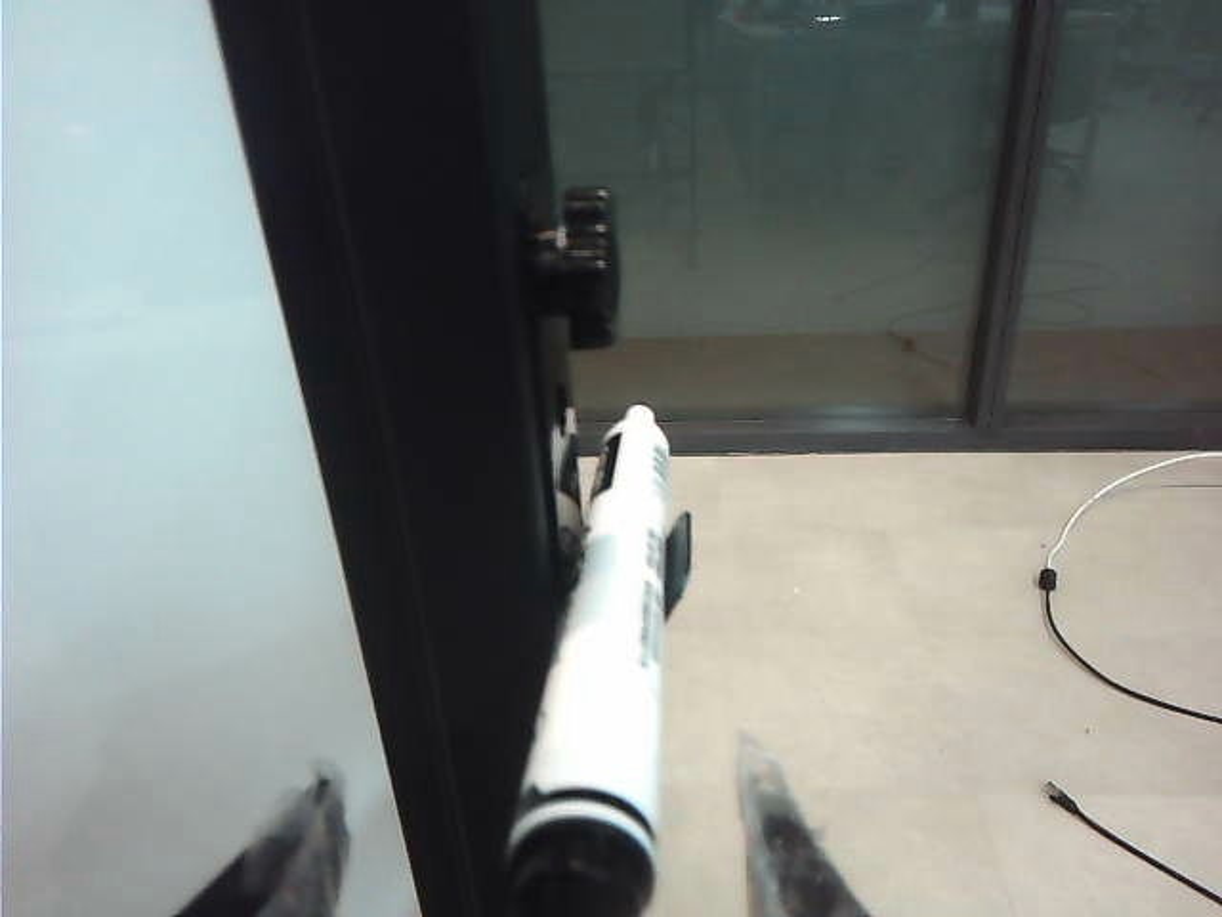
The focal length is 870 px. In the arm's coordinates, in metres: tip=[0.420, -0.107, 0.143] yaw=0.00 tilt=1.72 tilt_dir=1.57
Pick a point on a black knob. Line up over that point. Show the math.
Black knob: pixel (583, 258)
Going straight down, the gripper lands at: (540, 793)
Offset right in the picture: about 0.005 m
Offset up in the picture: about 0.043 m
Picture right, in the arm's axes = (cos(yaw), sin(yaw)) = (cos(0.00), sin(0.00)) = (1.000, 0.000)
Picture up, in the arm's axes = (-sin(yaw), cos(yaw)) = (0.000, 1.000)
Move = offset right * picture right + offset up * picture up = 0.005 * (1.000, 0.000) + 0.043 * (0.000, 1.000) = (0.005, 0.043) m
New position = tip + move = (0.420, -0.107) + (0.005, 0.043) = (0.425, -0.064) m
Distance to move = sqrt(0.005^2 + 0.043^2) = 0.043 m
Lined up before the move (within 0.02 m)? 0.043 >= 0.02, so no
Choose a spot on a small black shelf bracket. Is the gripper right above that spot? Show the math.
Small black shelf bracket: pixel (673, 566)
Going straight down, the gripper lands at: (540, 793)
Offset right in the picture: about 0.017 m
Offset up in the picture: about 0.056 m
Picture right, in the arm's axes = (cos(yaw), sin(yaw)) = (cos(0.00), sin(0.00)) = (1.000, 0.000)
Picture up, in the arm's axes = (-sin(yaw), cos(yaw)) = (0.000, 1.000)
Move = offset right * picture right + offset up * picture up = 0.017 * (1.000, 0.000) + 0.056 * (0.000, 1.000) = (0.017, 0.056) m
New position = tip + move = (0.420, -0.107) + (0.017, 0.056) = (0.437, -0.051) m
Distance to move = sqrt(0.017^2 + 0.056^2) = 0.059 m
Lined up (within 0.02 m)? 0.059 >= 0.02, so no
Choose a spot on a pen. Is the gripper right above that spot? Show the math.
Pen: pixel (615, 652)
Going straight down, the gripper lands at: (540, 793)
Offset right in the picture: about 0.008 m
Offset up in the picture: about 0.023 m
Picture right, in the arm's axes = (cos(yaw), sin(yaw)) = (cos(0.00), sin(0.00)) = (1.000, 0.000)
Picture up, in the arm's axes = (-sin(yaw), cos(yaw)) = (0.000, 1.000)
Move = offset right * picture right + offset up * picture up = 0.008 * (1.000, 0.000) + 0.023 * (0.000, 1.000) = (0.008, 0.023) m
New position = tip + move = (0.420, -0.107) + (0.008, 0.023) = (0.428, -0.084) m
Distance to move = sqrt(0.008^2 + 0.023^2) = 0.024 m
Lined up (within 0.02 m)? 0.024 >= 0.02, so no
